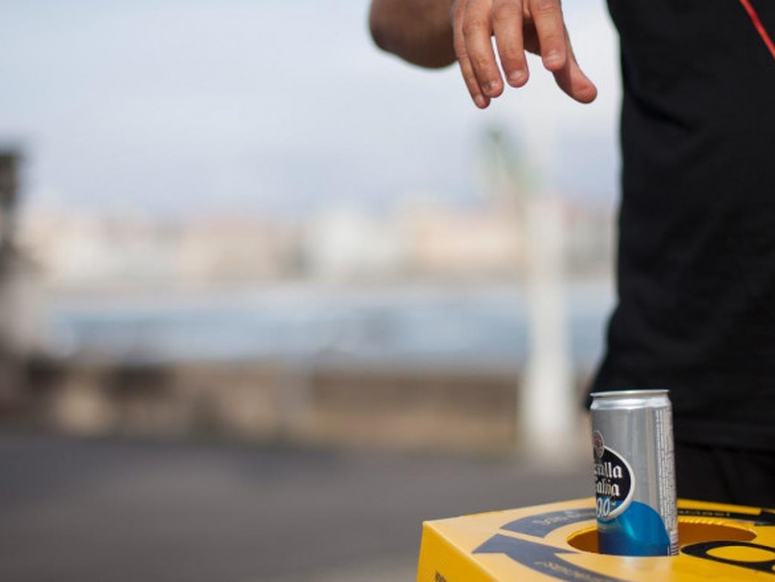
In the real world, how wide is the silver beverage can seen at (635, 472)?

6 cm

From this vantage point, how far off is the silver beverage can seen at (635, 472)?

127 cm

